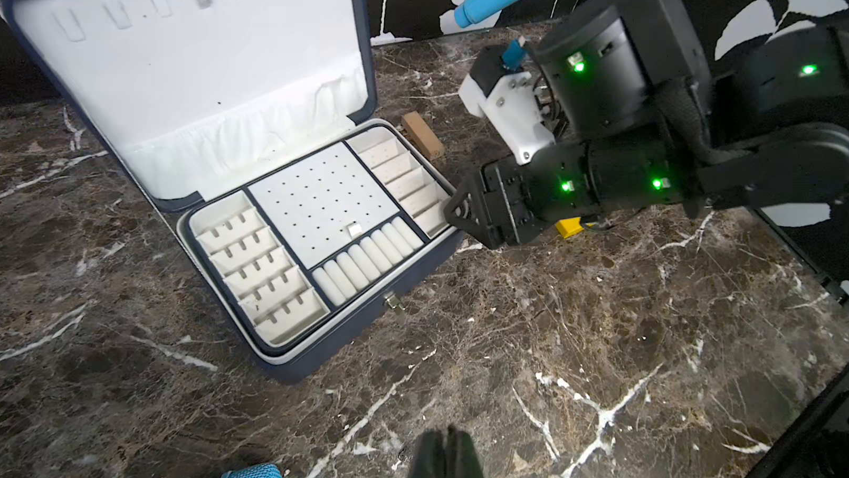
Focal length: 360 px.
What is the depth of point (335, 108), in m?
0.383
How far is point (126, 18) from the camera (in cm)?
24.2
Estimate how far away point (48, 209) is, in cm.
36.5
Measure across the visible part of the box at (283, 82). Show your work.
Actual size ≈ 25.5 cm
Endpoints: (140, 188), (367, 21)
Apparent size = √((367 − 140)² + (188 − 21)²) = 282 px
